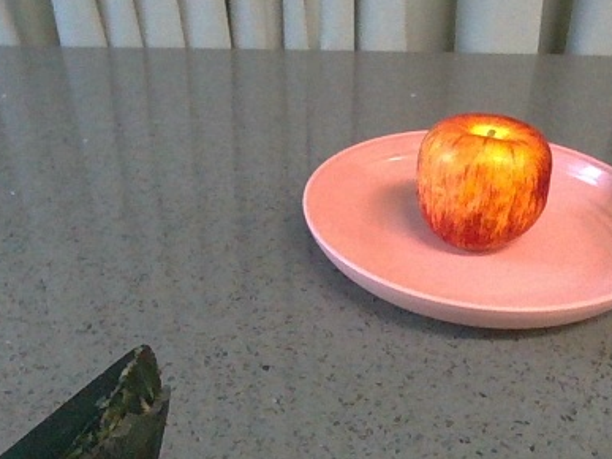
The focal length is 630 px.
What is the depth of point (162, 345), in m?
0.276
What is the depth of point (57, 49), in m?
0.700
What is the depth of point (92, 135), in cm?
49.0
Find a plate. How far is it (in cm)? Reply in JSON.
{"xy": [598, 244], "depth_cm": 34.4}
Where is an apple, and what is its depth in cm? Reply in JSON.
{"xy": [481, 163], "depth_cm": 30.1}
